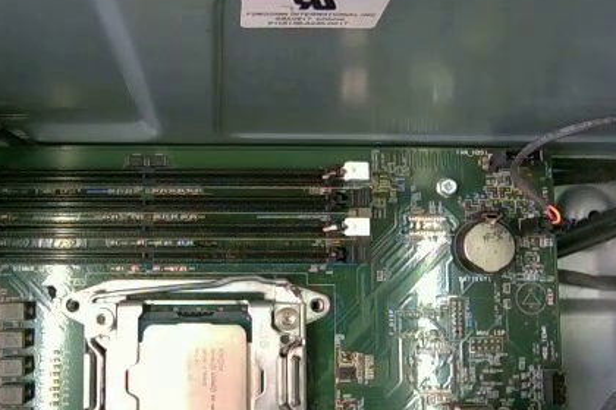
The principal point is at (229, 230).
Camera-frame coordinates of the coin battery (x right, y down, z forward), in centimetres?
(9.9, 0.4, 22.3)

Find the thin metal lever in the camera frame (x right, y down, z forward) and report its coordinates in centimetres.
(-4.9, 5.9, 21.6)

